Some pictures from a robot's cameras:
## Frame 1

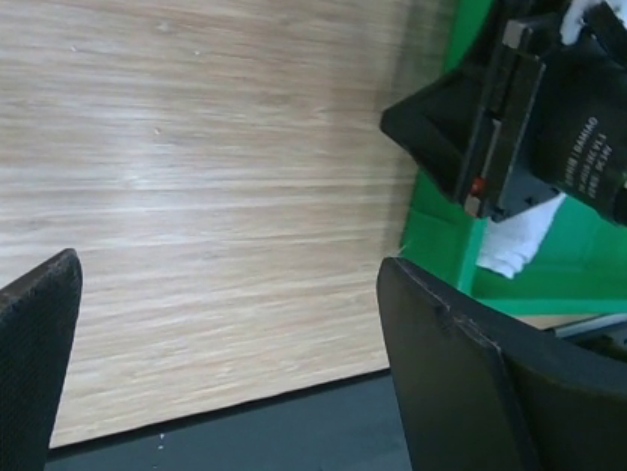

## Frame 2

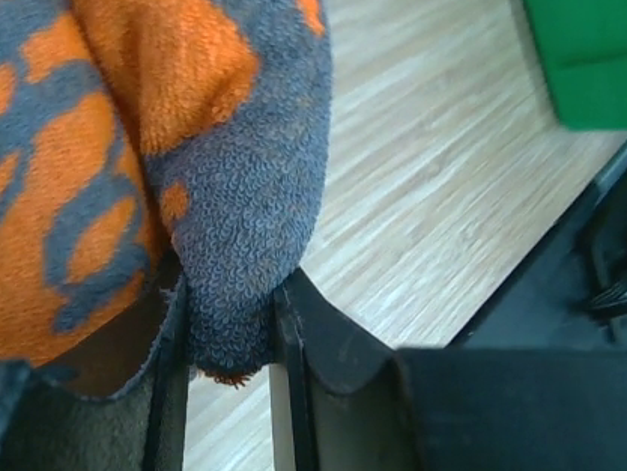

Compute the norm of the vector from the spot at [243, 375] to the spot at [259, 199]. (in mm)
approximately 36 mm

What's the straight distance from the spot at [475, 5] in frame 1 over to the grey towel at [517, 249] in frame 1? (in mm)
approximately 150 mm

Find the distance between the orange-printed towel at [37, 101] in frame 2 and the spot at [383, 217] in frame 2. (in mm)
approximately 126 mm

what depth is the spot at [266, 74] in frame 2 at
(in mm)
approximately 121 mm

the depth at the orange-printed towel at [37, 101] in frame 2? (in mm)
approximately 124 mm

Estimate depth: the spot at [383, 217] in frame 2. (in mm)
approximately 213 mm

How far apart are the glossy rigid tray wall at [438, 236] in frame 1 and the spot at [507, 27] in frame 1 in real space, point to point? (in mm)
approximately 154 mm

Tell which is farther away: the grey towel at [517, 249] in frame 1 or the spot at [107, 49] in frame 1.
the grey towel at [517, 249] in frame 1

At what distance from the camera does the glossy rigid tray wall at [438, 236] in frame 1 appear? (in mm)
approximately 361 mm

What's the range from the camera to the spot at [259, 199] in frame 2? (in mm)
approximately 117 mm

